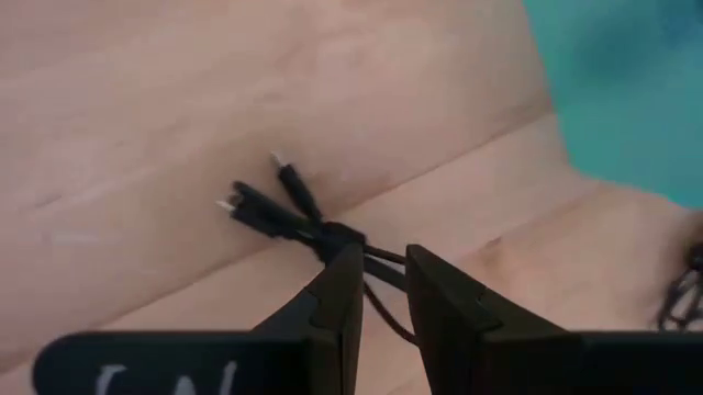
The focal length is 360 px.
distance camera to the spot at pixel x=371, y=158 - 16.0 centimetres.
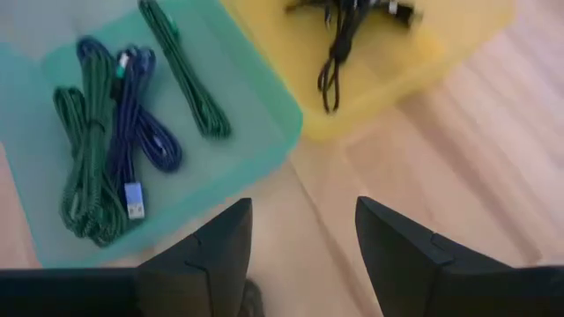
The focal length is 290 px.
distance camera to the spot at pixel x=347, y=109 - 26.5 centimetres.
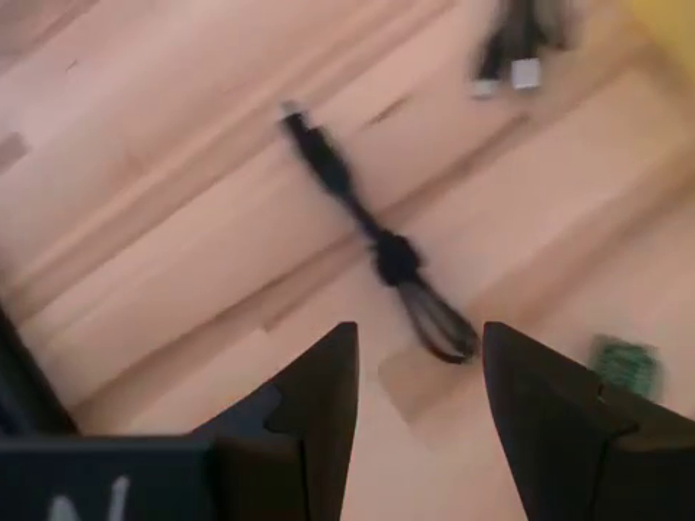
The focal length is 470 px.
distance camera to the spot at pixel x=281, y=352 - 22.1 centimetres.
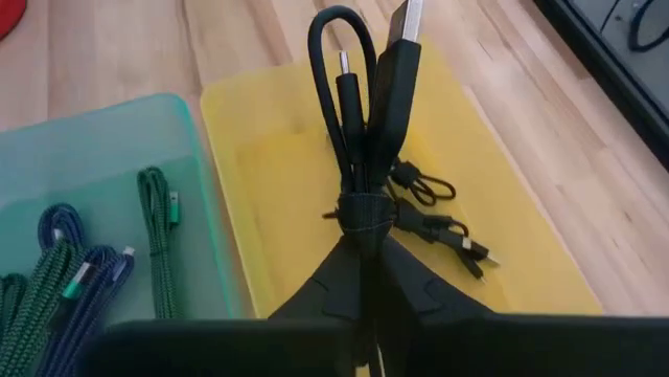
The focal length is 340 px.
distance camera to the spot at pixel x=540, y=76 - 34.9 centimetres.
